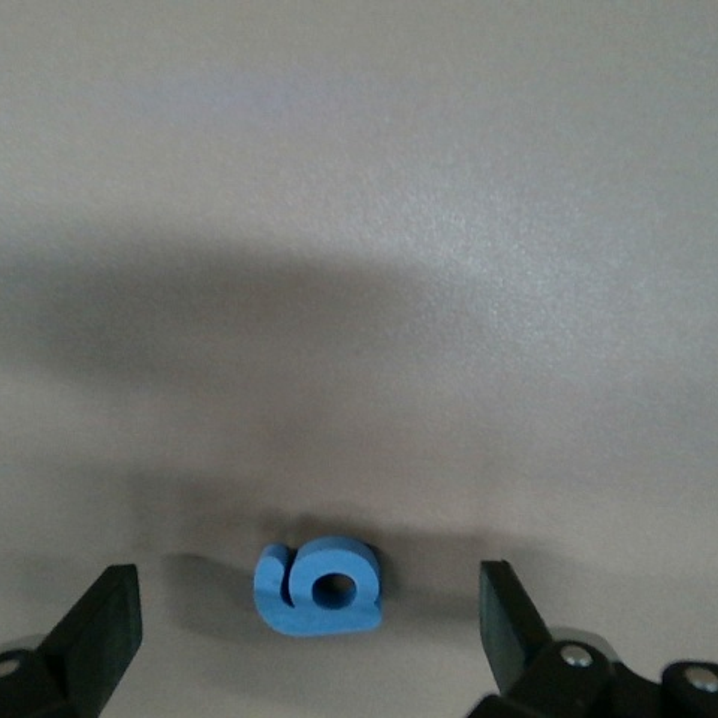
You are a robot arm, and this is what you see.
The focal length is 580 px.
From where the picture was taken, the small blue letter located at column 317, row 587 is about 0.156 meters away.
